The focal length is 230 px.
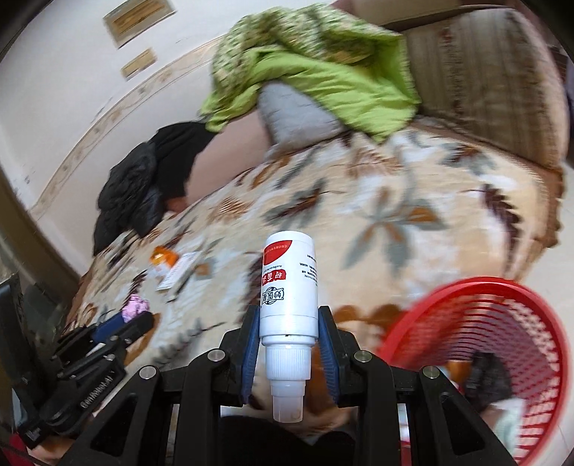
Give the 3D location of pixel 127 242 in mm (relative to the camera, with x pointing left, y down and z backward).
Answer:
(599, 21, -716)

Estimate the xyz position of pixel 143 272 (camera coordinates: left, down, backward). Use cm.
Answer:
(37.4, 9.4, -50.7)

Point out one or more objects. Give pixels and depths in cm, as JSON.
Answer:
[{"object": "white spray bottle", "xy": [289, 286], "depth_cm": 10.6}]

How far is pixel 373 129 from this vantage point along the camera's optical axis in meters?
0.515

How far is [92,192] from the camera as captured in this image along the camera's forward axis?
2.871ft

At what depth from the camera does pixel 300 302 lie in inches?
4.06

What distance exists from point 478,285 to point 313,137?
579 mm

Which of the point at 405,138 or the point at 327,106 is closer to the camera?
the point at 405,138

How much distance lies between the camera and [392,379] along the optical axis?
0.059 meters

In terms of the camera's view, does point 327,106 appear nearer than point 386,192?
No

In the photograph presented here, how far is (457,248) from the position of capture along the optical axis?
0.215 metres

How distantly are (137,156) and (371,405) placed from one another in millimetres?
957

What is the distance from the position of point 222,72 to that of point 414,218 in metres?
0.766

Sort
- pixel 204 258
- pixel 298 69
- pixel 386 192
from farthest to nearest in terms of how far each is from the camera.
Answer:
pixel 298 69 > pixel 204 258 > pixel 386 192

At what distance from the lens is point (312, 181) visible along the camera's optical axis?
477mm

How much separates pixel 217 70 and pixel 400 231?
785mm

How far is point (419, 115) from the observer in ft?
1.743

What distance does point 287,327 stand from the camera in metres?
0.096
